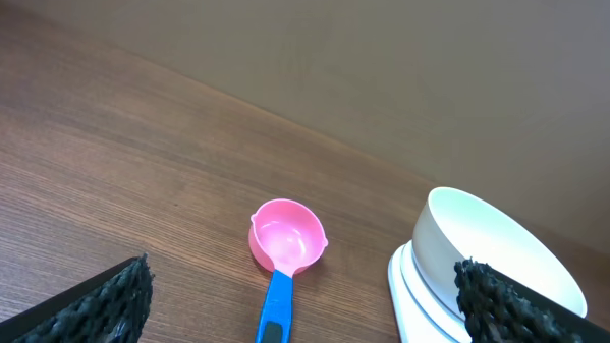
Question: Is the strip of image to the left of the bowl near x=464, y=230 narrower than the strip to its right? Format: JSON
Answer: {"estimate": "no"}

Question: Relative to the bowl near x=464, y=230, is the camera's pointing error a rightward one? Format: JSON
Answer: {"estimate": "no"}

